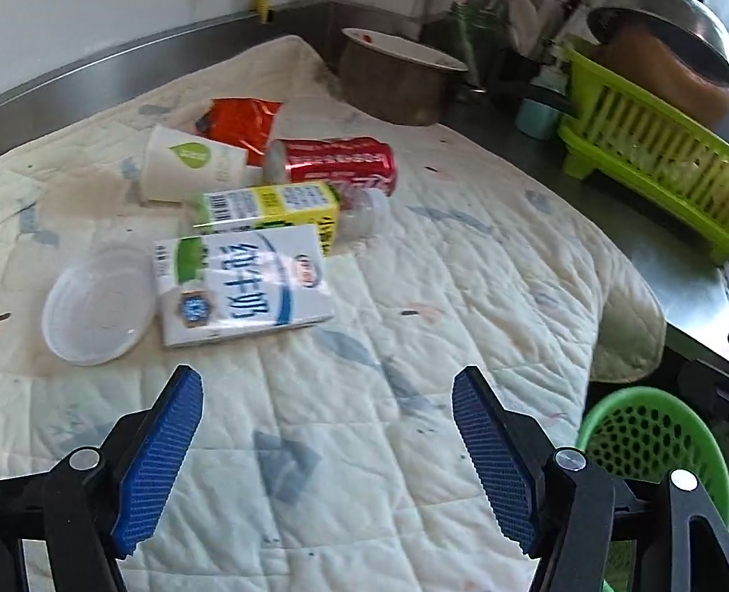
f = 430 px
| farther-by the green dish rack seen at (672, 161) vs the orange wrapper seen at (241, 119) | 2.6 inches |
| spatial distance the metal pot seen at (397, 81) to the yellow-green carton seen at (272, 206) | 12.2 inches |
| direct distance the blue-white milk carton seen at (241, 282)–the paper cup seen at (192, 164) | 5.2 inches |
